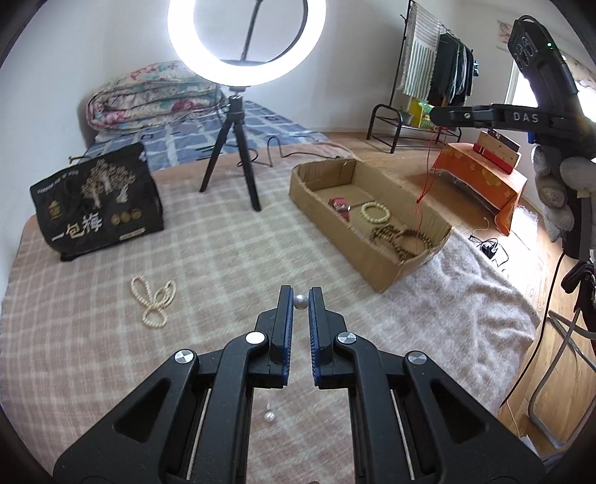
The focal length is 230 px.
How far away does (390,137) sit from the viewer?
2096mm

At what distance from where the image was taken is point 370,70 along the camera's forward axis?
1.690 metres

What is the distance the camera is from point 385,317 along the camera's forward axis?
0.852 feet

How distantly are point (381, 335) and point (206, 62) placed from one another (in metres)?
0.421

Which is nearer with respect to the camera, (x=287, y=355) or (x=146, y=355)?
(x=287, y=355)

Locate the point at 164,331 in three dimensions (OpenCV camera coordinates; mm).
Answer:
(-152, 110, 211)

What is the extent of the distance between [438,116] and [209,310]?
31.0cm

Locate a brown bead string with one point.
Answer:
[398,242]

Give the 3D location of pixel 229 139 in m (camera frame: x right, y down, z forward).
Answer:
(-0.238, -0.329, 0.718)

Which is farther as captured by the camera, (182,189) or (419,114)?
(419,114)

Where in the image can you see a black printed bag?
(100, 201)

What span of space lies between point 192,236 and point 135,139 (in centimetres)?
76.1

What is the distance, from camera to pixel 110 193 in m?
0.254

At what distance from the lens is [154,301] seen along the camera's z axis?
23.6 cm

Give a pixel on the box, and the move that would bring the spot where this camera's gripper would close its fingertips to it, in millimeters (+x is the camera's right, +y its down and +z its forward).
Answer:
[327,223], offset (43, -51, 203)

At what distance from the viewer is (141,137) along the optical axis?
72.8cm

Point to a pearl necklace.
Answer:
[152, 298]

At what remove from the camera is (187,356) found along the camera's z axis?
0.064m

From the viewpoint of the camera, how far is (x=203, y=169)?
494 mm

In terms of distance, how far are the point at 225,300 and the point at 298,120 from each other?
6.048 feet

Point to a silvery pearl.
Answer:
(300, 301)

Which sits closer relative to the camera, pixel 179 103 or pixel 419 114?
pixel 179 103

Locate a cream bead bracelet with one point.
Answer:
(375, 212)
